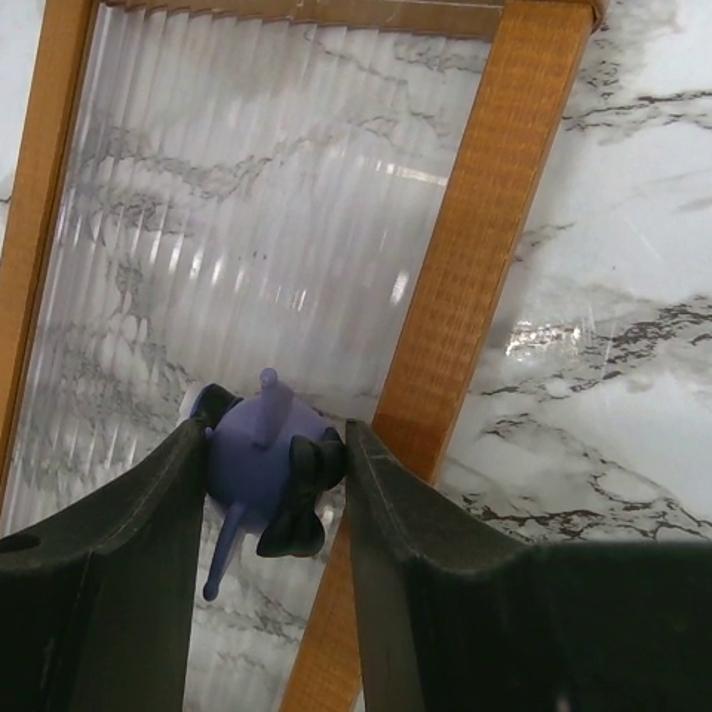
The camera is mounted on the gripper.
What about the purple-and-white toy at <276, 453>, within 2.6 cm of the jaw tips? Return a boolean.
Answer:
true
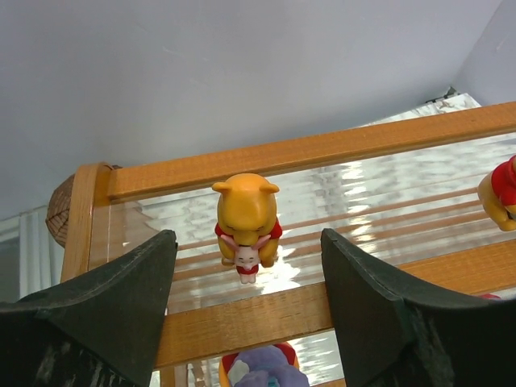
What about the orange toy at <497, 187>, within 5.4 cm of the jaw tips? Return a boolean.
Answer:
false
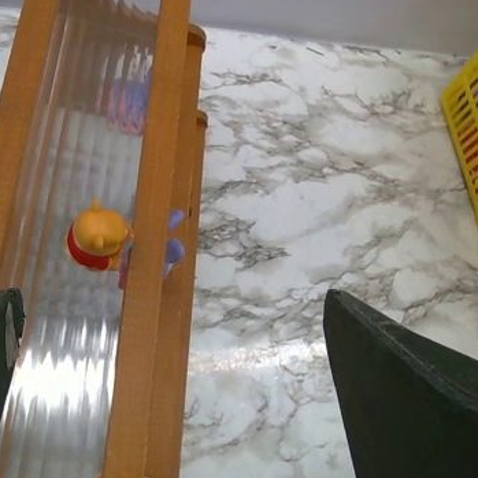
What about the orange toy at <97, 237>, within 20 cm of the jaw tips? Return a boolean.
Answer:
true
